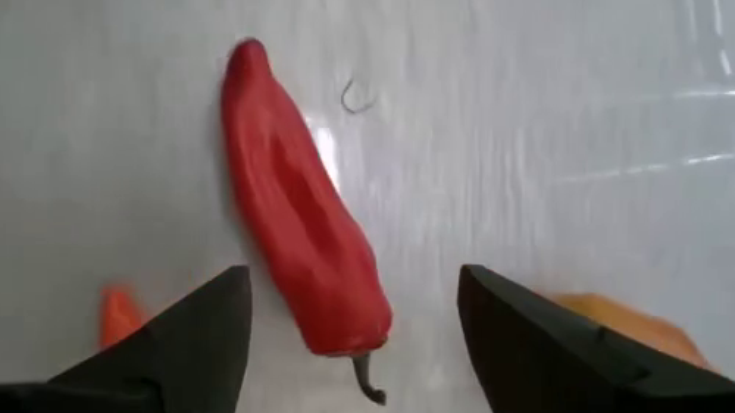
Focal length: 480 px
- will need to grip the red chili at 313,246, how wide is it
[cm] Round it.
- 4 centimeters
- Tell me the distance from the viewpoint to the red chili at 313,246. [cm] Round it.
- 19 centimeters
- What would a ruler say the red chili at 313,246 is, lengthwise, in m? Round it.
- 0.13 meters
